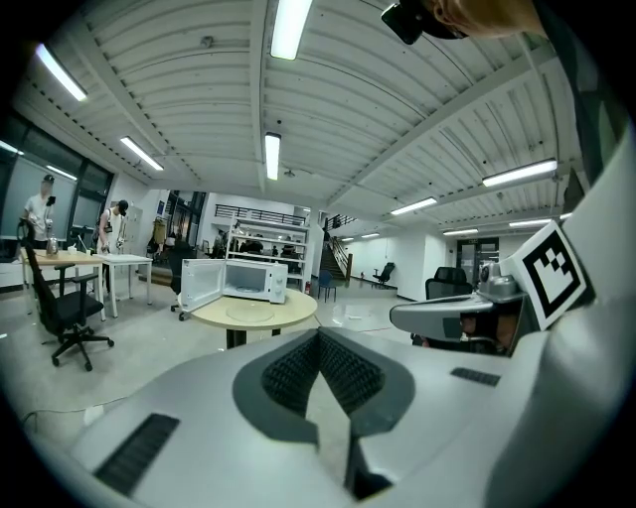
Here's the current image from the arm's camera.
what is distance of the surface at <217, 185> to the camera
343 centimeters.
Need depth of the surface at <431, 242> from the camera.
Looks like 445 centimeters.
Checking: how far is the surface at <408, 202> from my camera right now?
Roughly 361 centimeters from the viewpoint.
